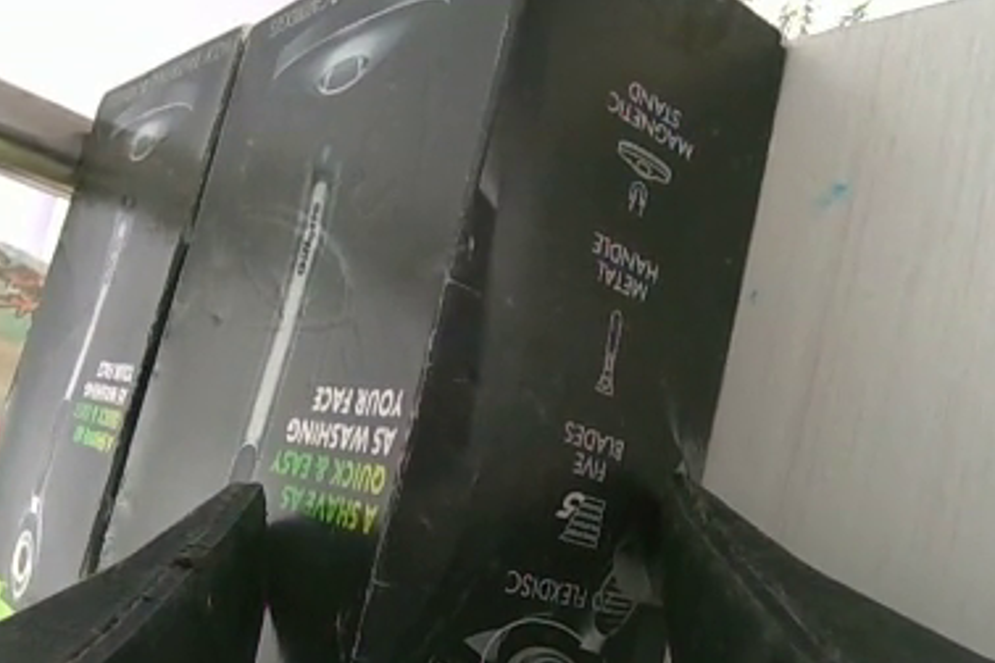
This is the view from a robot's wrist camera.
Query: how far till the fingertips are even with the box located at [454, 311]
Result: 0.3in
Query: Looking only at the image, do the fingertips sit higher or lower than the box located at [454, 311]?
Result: lower
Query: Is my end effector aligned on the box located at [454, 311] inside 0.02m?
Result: nope
